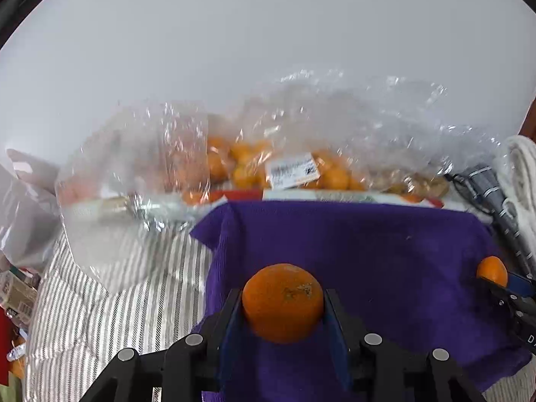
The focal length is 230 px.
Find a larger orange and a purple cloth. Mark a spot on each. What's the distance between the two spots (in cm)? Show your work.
Larger orange: at (283, 301), depth: about 10.1 cm
Purple cloth: at (401, 267), depth: about 21.9 cm
Gap across the image: about 12.1 cm
Depth gap = 21.9 - 10.1 = 11.8 cm
Straight-line distance = sqrt(gap across the image^2 + depth gap^2) = sqrt(12.1^2 + 11.8^2) = 16.9 cm
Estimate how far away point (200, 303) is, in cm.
18.3
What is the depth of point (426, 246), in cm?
24.1
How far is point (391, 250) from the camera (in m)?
0.232
